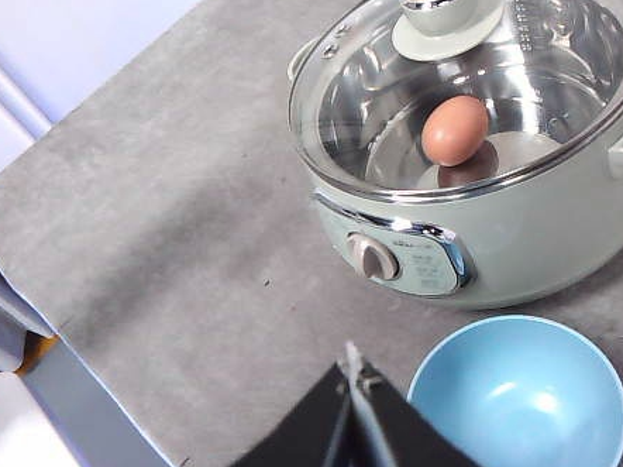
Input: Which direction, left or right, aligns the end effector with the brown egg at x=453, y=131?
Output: I'd say right.
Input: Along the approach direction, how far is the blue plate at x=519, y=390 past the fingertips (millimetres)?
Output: The blue plate at x=519, y=390: 222 millimetres.
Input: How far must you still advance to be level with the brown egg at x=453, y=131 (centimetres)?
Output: 34.0 centimetres forward.
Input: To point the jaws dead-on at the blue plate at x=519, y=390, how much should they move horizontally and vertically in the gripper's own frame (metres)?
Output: The gripper should go 0.103 metres right and 0.150 metres down.
